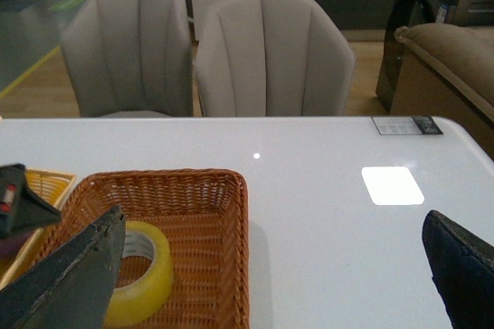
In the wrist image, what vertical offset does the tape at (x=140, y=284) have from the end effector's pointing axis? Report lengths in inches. 10.1 in down
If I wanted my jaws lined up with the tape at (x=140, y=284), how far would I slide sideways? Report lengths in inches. 4.7 in to the left
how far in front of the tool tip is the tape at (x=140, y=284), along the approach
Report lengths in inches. Roughly 7.0 in
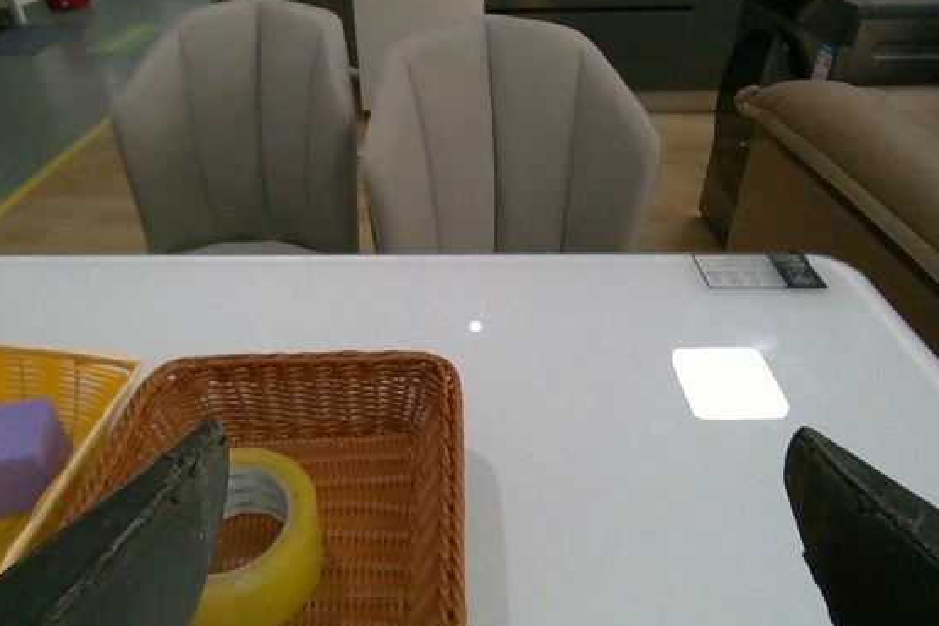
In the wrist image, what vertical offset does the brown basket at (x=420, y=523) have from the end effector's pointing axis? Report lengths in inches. 11.9 in down
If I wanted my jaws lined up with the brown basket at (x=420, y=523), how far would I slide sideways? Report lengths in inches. 1.2 in to the left
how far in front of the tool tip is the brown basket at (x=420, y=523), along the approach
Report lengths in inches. Roughly 9.8 in
